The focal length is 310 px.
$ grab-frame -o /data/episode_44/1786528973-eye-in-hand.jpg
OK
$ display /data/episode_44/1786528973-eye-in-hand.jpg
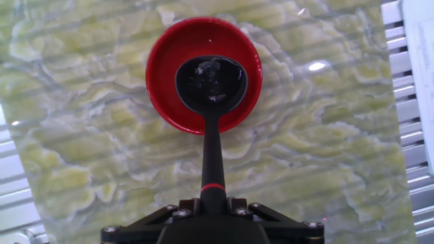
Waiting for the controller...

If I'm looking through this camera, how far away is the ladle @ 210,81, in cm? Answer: 31.3 cm.
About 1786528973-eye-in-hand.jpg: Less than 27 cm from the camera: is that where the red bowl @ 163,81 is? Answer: No.
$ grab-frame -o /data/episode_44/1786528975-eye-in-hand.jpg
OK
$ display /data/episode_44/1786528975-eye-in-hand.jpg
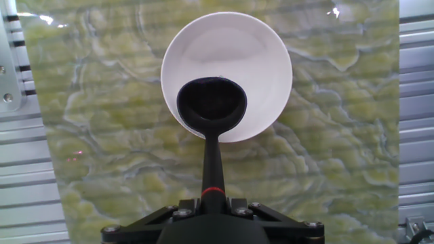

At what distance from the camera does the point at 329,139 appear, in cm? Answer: 52.7 cm.
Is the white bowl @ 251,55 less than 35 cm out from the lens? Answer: No.
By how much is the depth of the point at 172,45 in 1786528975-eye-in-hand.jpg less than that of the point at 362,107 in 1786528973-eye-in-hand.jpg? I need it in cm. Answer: 8.3 cm.
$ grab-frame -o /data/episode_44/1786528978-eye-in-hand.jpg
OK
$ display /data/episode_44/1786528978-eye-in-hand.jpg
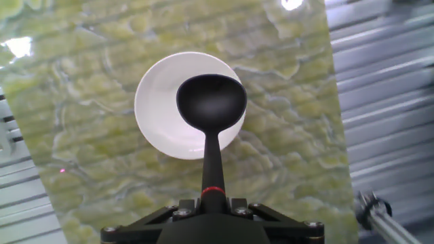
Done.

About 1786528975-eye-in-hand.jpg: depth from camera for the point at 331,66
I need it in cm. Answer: 50.3 cm.
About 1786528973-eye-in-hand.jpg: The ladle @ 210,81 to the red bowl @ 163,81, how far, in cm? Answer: 15.5 cm.
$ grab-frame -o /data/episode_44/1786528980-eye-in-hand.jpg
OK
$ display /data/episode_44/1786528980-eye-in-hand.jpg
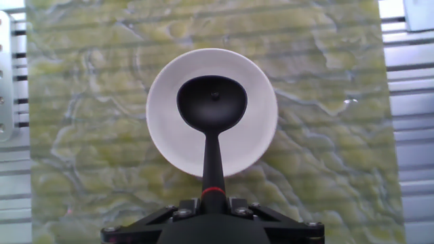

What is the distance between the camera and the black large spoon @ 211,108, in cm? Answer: 29.9 cm.
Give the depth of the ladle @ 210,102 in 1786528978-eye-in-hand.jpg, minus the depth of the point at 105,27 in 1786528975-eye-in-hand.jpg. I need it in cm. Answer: -18.6 cm.
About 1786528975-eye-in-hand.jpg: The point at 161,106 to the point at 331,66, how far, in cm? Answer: 28.8 cm.
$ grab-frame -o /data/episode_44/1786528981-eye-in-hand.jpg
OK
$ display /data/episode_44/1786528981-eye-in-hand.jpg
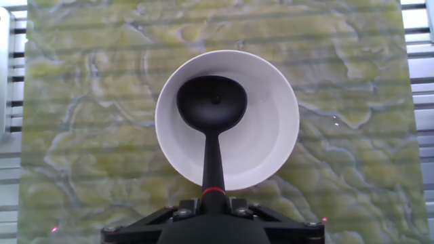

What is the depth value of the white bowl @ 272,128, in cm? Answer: 43.5 cm.
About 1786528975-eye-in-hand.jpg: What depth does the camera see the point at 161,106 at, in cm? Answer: 51.8 cm.
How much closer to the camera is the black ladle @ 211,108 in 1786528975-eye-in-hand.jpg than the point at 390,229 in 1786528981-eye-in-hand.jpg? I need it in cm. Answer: 11.3 cm.
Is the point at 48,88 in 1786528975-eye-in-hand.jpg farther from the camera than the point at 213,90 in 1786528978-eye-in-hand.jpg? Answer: Yes.
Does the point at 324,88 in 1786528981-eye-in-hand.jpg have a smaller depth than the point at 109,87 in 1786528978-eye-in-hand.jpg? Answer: Yes.
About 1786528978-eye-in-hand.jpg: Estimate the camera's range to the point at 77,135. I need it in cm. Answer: 57.8 cm.
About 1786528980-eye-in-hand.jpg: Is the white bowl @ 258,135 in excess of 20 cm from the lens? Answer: Yes.
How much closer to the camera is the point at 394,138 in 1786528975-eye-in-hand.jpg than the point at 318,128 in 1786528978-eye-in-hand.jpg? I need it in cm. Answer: 9.6 cm.
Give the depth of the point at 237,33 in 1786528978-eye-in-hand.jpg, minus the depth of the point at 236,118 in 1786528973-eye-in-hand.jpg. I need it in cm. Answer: 12.1 cm.
